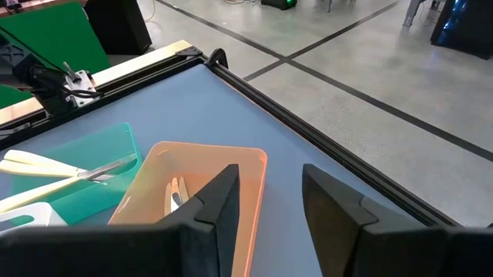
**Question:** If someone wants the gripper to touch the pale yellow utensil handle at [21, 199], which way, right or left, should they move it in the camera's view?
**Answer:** left

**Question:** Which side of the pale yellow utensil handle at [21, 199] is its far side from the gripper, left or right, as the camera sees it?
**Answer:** left

